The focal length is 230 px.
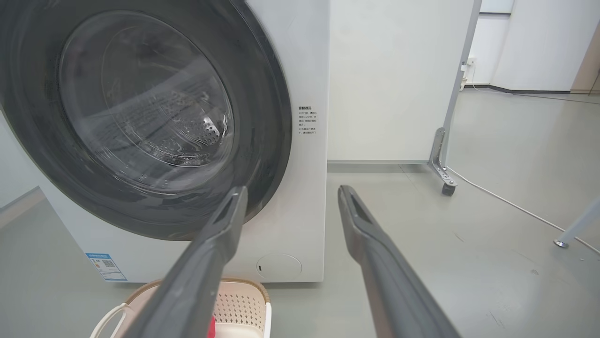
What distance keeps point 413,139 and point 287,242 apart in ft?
2.640

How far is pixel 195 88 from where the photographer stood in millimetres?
395

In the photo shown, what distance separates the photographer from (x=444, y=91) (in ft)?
3.042

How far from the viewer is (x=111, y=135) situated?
0.445 meters

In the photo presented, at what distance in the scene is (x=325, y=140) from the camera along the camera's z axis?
0.415 meters

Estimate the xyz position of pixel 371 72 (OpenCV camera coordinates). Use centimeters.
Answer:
(26.8, -43.9, 87.8)

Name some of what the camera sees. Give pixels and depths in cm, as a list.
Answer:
- basket (239, 305): 51.2 cm

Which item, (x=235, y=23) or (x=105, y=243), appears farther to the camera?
(x=105, y=243)

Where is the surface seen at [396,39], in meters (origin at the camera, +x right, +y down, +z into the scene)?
(0.342, -0.533, 0.822)

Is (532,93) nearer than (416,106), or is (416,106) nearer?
(416,106)

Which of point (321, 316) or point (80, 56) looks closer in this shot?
point (80, 56)

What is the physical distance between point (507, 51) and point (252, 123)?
3.902 meters

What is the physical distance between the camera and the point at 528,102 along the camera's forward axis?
2354 mm

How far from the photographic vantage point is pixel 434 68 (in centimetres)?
87.7

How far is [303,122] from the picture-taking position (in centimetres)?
39.4

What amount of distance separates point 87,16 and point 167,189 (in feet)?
0.950

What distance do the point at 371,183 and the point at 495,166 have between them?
0.681 m

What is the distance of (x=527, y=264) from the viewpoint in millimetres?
652
